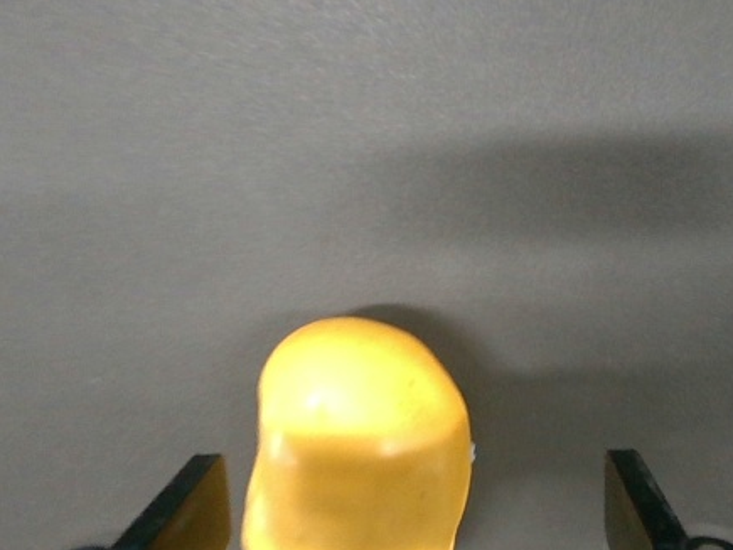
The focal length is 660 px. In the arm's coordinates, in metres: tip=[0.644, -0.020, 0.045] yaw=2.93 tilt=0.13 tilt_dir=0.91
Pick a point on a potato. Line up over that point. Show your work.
Potato: pixel (356, 478)
Going straight down, the gripper lands at: (423, 472)
Error right in the picture ~ -0.016 m
Error up in the picture ~ 0.001 m
Picture right, in the arm's axes = (cos(yaw), sin(yaw)) = (cos(2.93), sin(2.93)) = (-0.978, 0.210)
Picture up, in the arm's axes = (-sin(yaw), cos(yaw)) = (-0.210, -0.978)
Move = error right * picture right + error up * picture up = -0.016 * (-0.978, 0.210) + 0.001 * (-0.210, -0.978) = (0.015, -0.004) m
Target = tip + move = (0.644, -0.020) + (0.015, -0.004) = (0.659, -0.024) m
Length of the move = sqrt(0.015**2 + (-0.004)**2) = 0.016 m
Lined up to begin with (within 0.02 m)? 0.016 < 0.02, so yes
